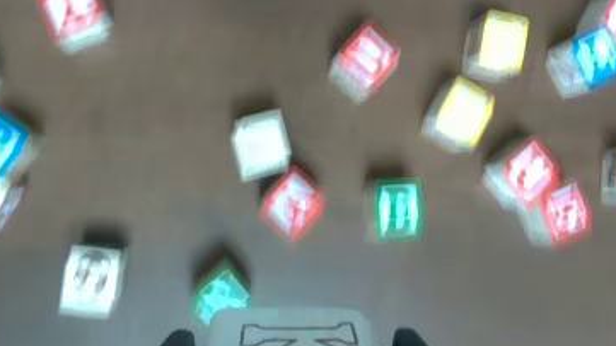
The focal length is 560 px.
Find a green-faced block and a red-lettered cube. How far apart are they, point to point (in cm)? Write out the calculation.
Green-faced block: at (398, 193), depth ~ 35.0 cm
Red-lettered cube: at (296, 200), depth ~ 34.3 cm
Difference in the image plane ~ 6.5 cm
Depth difference = 35.0 - 34.3 = 0.7 cm
Distance = sqrt(difference in the image plane**2 + depth difference**2) = sqrt(6.5**2 + 0.7**2) = 6.5 cm
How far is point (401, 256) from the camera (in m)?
0.380
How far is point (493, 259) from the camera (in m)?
0.386
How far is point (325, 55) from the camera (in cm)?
38.1
